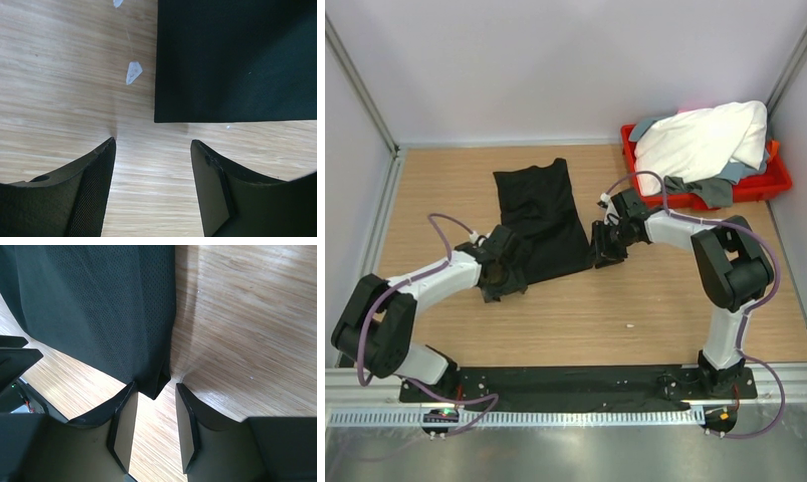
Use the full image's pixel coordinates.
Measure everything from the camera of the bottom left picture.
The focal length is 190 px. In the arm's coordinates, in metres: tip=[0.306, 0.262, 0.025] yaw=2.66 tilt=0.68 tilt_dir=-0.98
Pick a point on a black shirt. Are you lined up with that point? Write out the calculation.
Black shirt: at (99, 304)
Where the gripper would land if lowered straight down: (155, 386)
Gap right in the image ≈ -0.046 m
Gap up in the image ≈ 0.056 m
Image right, in the arm's axes = (cos(yaw), sin(yaw)) = (cos(2.66), sin(2.66)) = (-0.886, 0.463)
Image up, in the arm's axes = (-sin(yaw), cos(yaw)) = (-0.463, -0.886)
Move = gap right × image right + gap up × image up = -0.046 × (-0.886, 0.463) + 0.056 × (-0.463, -0.886) = (0.015, -0.071) m
New position = tip + move = (0.306, 0.262) + (0.015, -0.071) = (0.321, 0.191) m
Length of the move = √(0.015² + (-0.071)²) = 0.073 m
Lined up (within 0.02 m)? 0.073 ≥ 0.02, so no
